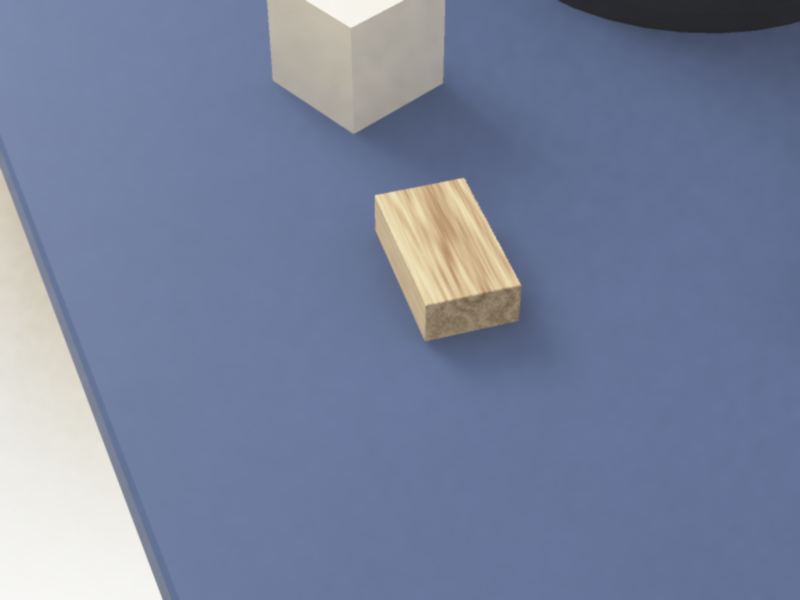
Where along the depth axis is the block seen at (446, 259), counting from the camera? No need to be exact.
54 centimeters
Where along the depth axis is the spot at (648, 585), counting from the camera? No need to be exact.
46 centimeters
Where along the depth axis is the spot at (253, 2), counting from the camera? No need to be exact.
69 centimeters
Where along the depth axis is the spot at (483, 345), counting from the camera? No need to be exact.
53 centimeters
Where along the depth axis is the spot at (401, 228), counting from the camera? No need to be exact.
55 centimeters
Where along the depth axis is the spot at (49, 568), counting from the camera? No need to be exact.
156 centimeters
Tell me how far into the scene the spot at (405, 72) sits, measured from the camera. No need to be exact.
62 centimeters
